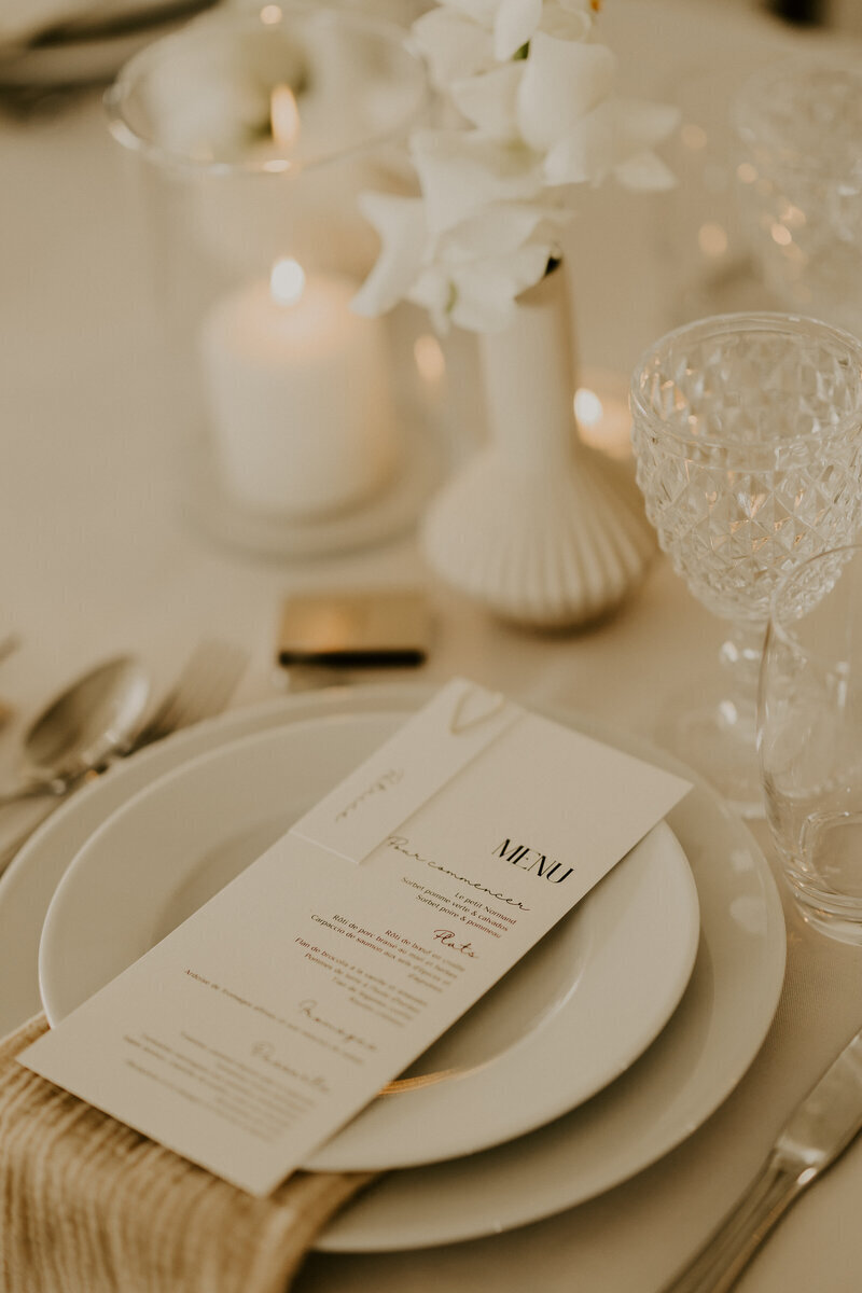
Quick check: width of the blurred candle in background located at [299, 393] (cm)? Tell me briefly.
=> Approximately 7.7 cm.
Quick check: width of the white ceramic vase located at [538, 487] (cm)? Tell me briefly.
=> Approximately 7.6 cm.
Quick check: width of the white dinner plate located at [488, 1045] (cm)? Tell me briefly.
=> Approximately 18.2 cm.
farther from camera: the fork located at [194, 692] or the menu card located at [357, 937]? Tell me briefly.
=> Farther: the fork
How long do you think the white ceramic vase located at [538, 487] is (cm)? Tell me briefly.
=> 12.8 cm, roughly.
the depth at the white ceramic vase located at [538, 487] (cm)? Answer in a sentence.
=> Its depth is about 77.4 cm.
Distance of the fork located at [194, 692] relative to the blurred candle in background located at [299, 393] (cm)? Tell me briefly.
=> Roughly 15.5 cm.
